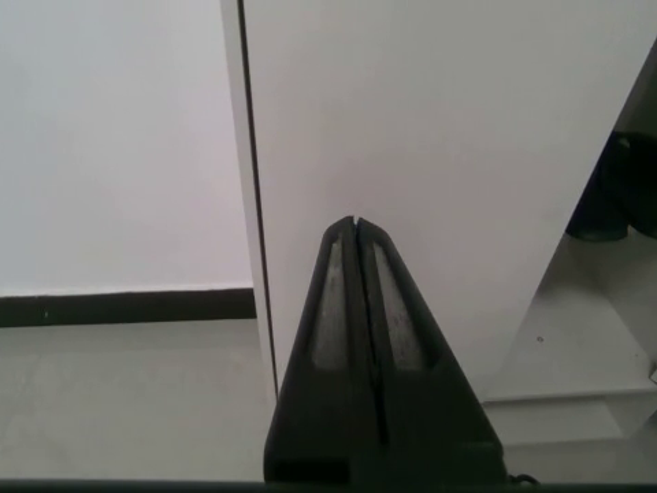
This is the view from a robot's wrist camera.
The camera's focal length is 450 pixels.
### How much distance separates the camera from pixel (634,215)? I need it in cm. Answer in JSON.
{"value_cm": 44.3}

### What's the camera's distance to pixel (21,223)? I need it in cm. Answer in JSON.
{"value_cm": 61.0}

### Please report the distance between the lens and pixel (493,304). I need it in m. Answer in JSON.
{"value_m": 0.385}

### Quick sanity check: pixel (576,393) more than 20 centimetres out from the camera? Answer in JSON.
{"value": true}

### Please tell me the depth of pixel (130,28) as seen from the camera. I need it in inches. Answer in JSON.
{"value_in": 18.4}

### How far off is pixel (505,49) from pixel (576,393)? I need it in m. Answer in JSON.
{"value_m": 0.448}

